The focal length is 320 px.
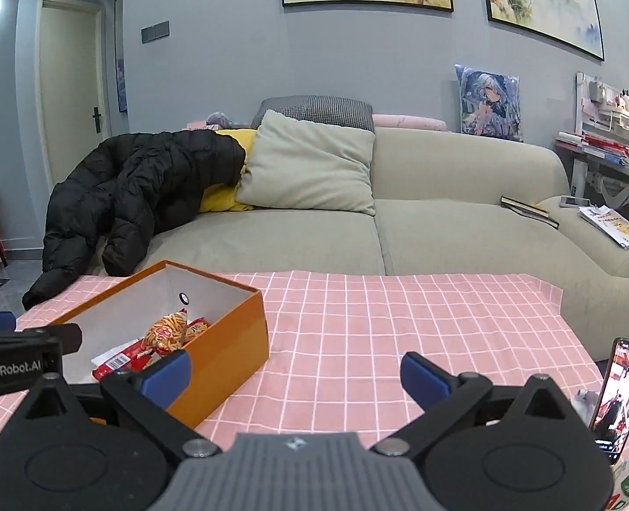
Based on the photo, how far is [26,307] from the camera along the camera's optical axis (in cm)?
55.9

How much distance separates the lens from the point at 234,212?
3.406 ft

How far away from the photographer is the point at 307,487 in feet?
0.143

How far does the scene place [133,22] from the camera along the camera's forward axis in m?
1.201

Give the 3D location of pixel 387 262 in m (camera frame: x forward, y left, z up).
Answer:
(0.754, -0.171, -0.015)

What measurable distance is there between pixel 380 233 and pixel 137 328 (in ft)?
2.184

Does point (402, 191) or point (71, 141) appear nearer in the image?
point (402, 191)

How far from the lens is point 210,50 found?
1.274 metres

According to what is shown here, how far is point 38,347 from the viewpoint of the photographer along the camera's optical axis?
0.371 feet

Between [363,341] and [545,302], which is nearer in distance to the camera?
[363,341]

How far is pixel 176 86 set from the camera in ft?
4.449

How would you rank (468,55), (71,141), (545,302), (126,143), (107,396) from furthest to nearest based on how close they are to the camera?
(71,141)
(468,55)
(126,143)
(545,302)
(107,396)

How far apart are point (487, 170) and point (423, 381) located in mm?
1324

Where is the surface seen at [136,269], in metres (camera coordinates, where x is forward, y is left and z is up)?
(0.737, 0.445, -0.029)

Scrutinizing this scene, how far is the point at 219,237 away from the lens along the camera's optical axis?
86.3 centimetres

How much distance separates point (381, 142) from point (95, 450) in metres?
1.308

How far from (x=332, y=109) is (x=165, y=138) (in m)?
0.663

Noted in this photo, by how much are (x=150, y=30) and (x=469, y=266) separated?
175.2 cm

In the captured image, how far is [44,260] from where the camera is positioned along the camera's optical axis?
655mm

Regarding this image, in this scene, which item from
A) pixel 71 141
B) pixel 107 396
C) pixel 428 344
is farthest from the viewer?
pixel 71 141

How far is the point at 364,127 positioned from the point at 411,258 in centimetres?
67.8

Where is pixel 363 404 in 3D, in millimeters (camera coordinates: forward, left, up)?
(371, -62, -182)

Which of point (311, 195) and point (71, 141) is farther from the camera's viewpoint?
point (71, 141)
